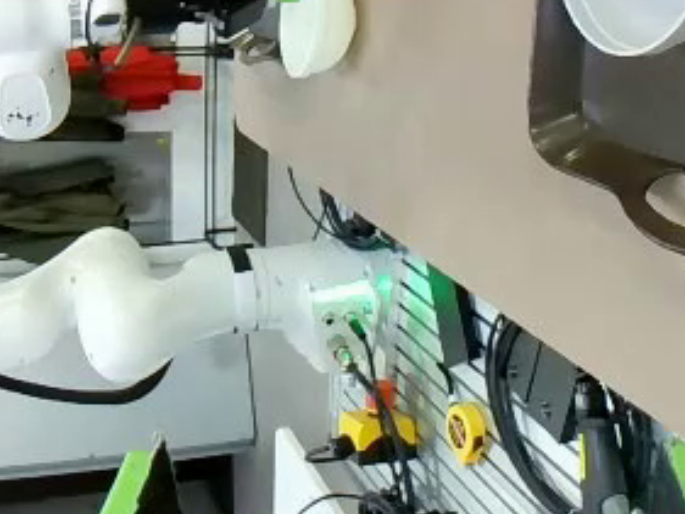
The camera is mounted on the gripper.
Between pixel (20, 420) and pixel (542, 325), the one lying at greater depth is pixel (20, 420).
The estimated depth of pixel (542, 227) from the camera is 55.1 centimeters.
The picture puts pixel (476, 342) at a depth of 95.1 centimeters.
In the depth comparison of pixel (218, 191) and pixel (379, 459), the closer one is pixel (379, 459).
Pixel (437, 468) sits 105.4 centimeters from the camera.
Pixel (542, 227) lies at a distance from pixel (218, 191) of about 411.9 centimeters.
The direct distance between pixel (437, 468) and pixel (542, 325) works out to 53.9 centimeters.
